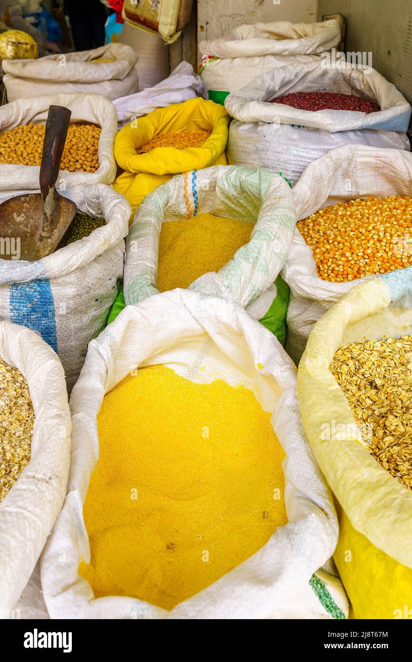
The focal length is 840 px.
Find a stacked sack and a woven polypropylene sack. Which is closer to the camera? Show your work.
Stacked sack: pixel (261, 53), depth: about 271.8 cm
Woven polypropylene sack: pixel (303, 480), depth: about 149.7 cm
Comparison: 149.7 < 271.8
Closer: woven polypropylene sack
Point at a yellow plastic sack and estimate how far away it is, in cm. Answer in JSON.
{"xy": [169, 157], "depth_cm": 228.4}
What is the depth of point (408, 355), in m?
1.767
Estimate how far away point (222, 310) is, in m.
1.757
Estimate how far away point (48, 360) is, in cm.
160.3
